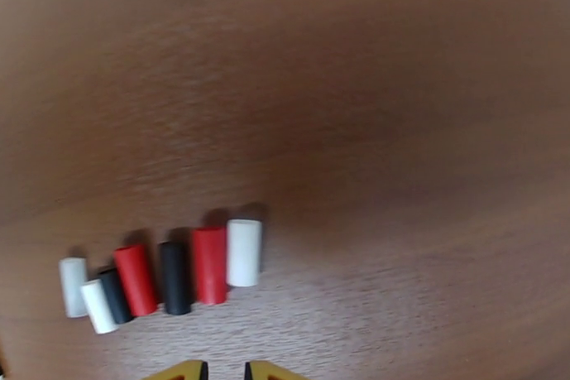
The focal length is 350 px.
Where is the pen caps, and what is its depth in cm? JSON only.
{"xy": [170, 271], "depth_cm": 17.7}
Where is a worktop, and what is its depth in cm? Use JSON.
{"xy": [285, 81], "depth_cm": 17.0}
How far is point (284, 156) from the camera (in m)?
0.173
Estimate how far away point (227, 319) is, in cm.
18.5
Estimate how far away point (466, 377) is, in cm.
15.6
